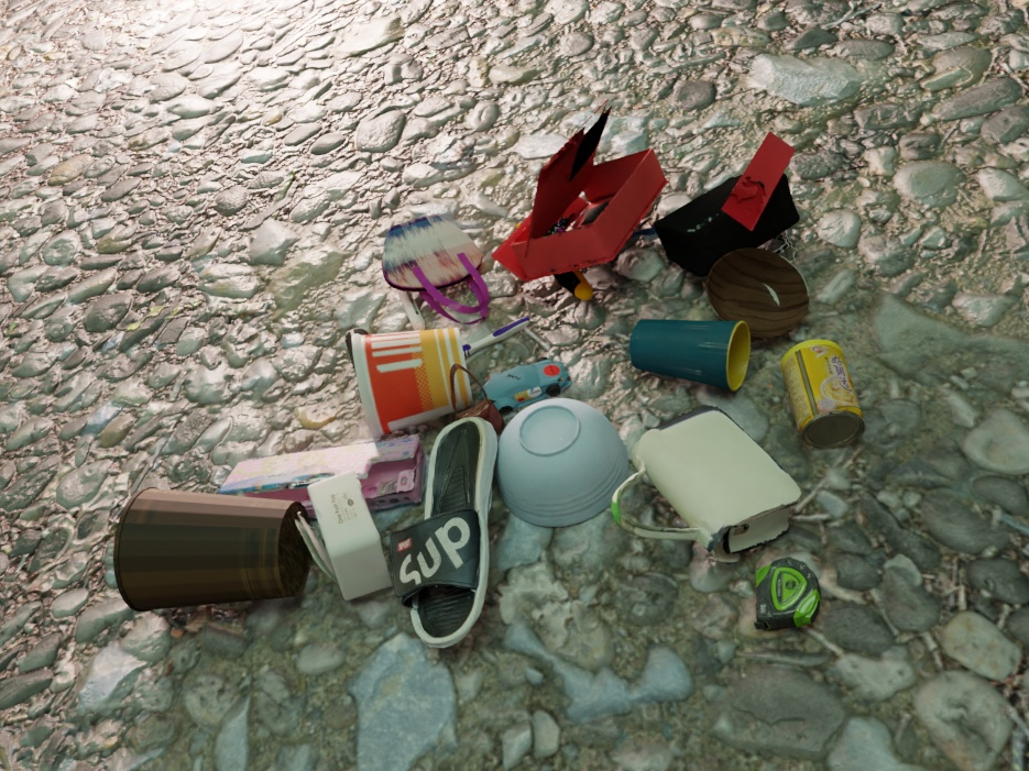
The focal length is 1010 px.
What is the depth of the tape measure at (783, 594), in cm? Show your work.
Opposite edges: (787, 557), (787, 628)
Actual span ≈ 6.7 cm
Apparent span = 628 − 557 = 71 px
Distance = focal length × actual span ÷ apparent span = 1010 × 6.7 ÷ 71 = 95.3 cm
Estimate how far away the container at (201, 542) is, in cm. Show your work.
Opposite edges: (113, 559), (304, 541)
Actual span ≈ 20.5 cm
Apparent span = √((304 − 113)² + (559 − 541)²) = 192 px
Distance = focal length × actual span ÷ apparent span = 1010 × 20.5 ÷ 192 = 107.8 cm
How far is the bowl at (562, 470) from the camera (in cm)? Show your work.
Opposite edges: (497, 462), (629, 462)
Actual span ≈ 14.2 cm
Apparent span = 629 − 497 = 132 px
Distance = focal length × actual span ÷ apparent span = 1010 × 14.2 ÷ 132 = 108.7 cm
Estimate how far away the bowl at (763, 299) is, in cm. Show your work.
Opposite edges: (705, 292), (808, 292)
Actual span ≈ 11.9 cm
Apparent span = 808 − 705 = 103 px
Distance = focal length × actual span ÷ apparent span = 1010 × 11.9 ÷ 103 = 116.7 cm
